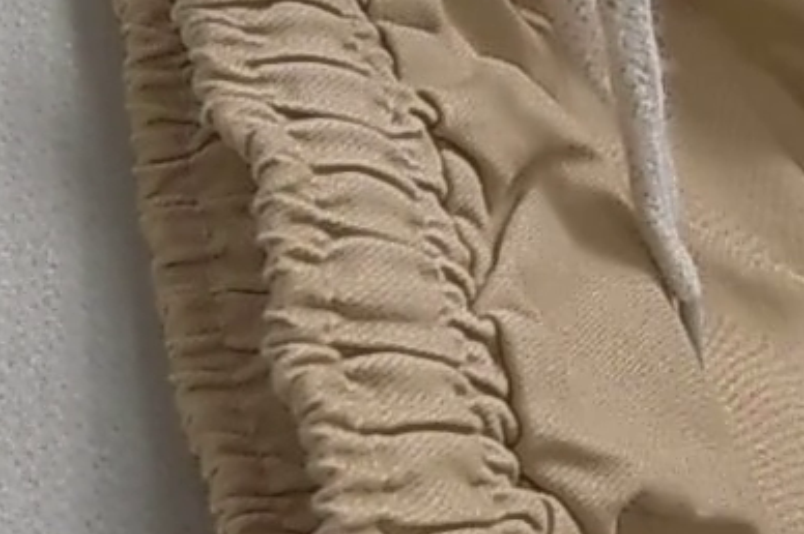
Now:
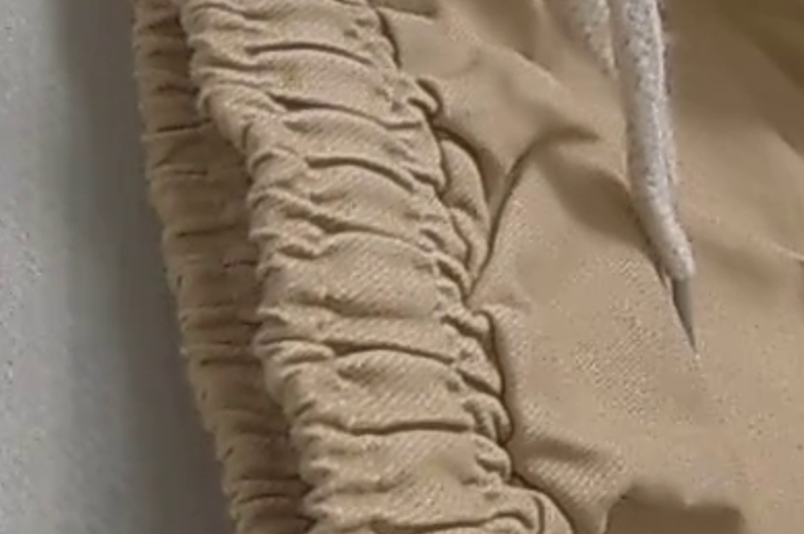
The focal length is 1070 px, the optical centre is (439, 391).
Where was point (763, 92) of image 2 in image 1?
[775, 120]
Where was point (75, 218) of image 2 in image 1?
[92, 279]
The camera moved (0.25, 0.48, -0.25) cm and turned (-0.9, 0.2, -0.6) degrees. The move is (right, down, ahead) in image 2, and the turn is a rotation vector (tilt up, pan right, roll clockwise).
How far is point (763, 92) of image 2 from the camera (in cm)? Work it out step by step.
Same point in image 1: (775, 120)
Lens distortion: too large to triangulate
Depth by eye: about 21.2 cm
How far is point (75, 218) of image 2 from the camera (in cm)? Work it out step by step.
Same point in image 1: (92, 279)
Lens distortion: too large to triangulate
Depth by eye: about 11.1 cm
